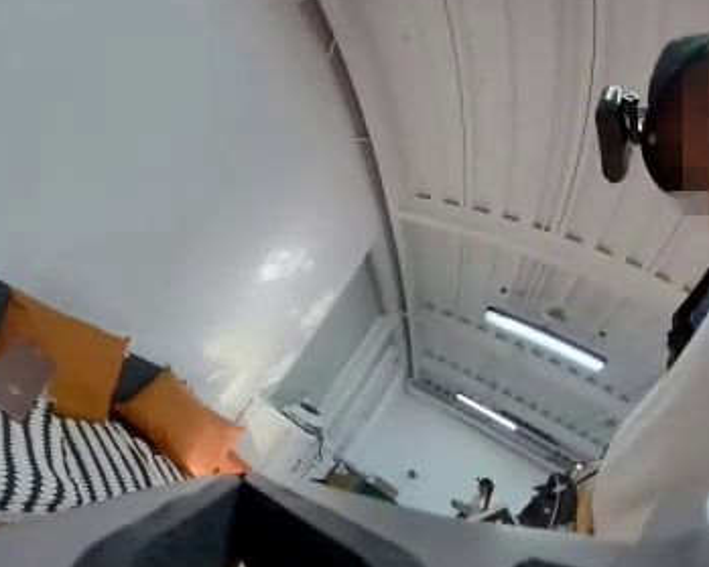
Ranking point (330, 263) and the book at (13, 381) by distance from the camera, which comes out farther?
point (330, 263)

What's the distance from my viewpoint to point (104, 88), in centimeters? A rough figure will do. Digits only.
73

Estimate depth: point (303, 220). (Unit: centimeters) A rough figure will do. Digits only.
186

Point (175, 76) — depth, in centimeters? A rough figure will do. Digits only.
95

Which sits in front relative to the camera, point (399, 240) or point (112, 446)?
point (112, 446)

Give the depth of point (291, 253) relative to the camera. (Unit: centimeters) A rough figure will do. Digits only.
186

